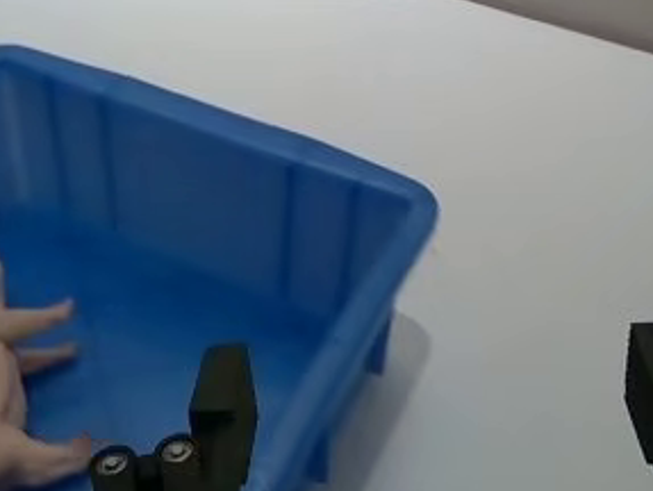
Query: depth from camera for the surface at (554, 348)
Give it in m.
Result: Roughly 0.347 m from the viewpoint.
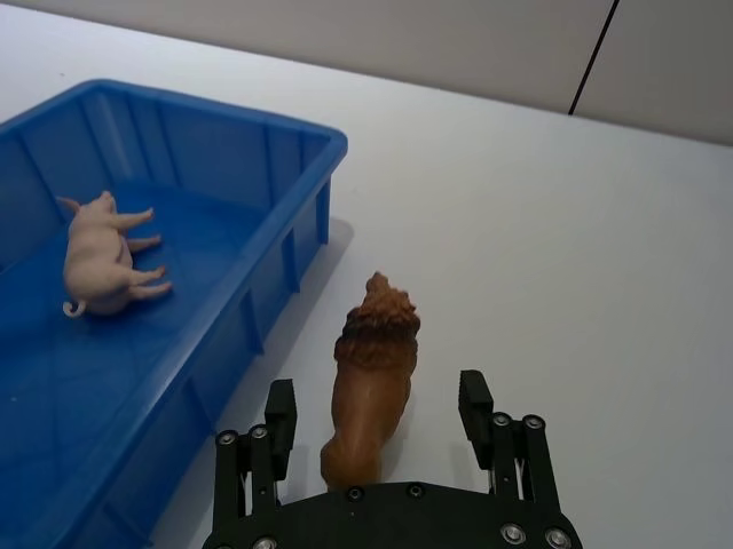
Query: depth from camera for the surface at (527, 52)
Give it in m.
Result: Roughly 0.450 m from the viewpoint.
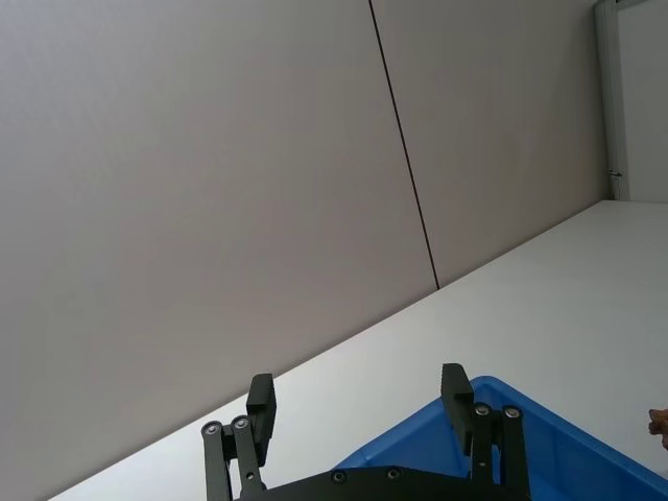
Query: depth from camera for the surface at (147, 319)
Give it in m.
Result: Roughly 0.467 m from the viewpoint.
